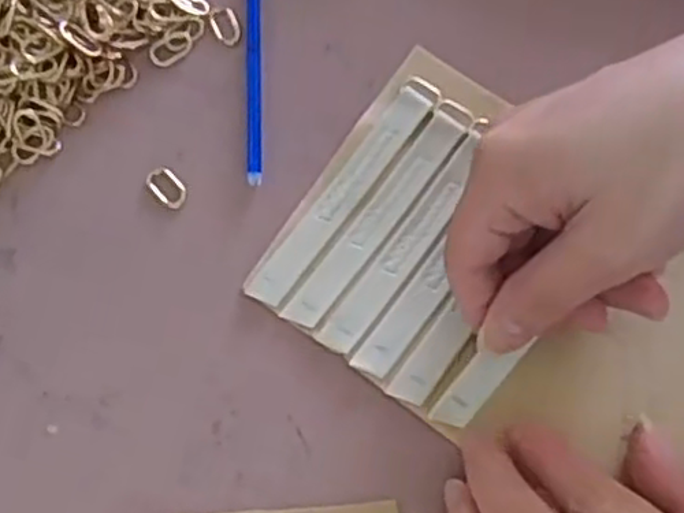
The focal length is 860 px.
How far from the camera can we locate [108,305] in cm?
31.3

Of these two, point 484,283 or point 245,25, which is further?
point 245,25

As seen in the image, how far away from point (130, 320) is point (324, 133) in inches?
4.05

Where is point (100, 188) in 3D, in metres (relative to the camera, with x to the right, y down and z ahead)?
(-0.092, -0.026, 0.326)

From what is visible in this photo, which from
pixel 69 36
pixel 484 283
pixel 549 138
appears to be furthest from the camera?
pixel 69 36

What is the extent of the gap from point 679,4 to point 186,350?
0.233 meters

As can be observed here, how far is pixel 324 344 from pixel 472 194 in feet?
0.264

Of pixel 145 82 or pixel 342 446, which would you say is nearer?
pixel 342 446

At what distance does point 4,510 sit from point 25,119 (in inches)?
5.60

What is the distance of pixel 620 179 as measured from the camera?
0.245m

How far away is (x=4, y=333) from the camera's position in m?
0.309

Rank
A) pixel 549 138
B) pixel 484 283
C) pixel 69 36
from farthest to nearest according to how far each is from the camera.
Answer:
pixel 69 36 → pixel 484 283 → pixel 549 138

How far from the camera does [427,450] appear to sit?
30.0 centimetres

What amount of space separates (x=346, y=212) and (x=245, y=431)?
8.8 cm

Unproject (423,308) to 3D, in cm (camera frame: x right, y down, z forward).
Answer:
(2.9, 1.9, 31.2)

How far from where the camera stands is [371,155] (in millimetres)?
328

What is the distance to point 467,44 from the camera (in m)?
0.348

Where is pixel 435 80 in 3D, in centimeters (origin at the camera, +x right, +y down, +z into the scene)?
(3.7, -6.9, 33.7)

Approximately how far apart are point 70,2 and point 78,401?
0.491 ft

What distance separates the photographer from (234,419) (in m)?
0.304

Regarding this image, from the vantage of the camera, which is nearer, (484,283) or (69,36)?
(484,283)

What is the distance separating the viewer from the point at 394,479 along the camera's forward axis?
29.8cm

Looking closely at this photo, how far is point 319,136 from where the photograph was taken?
0.335 meters
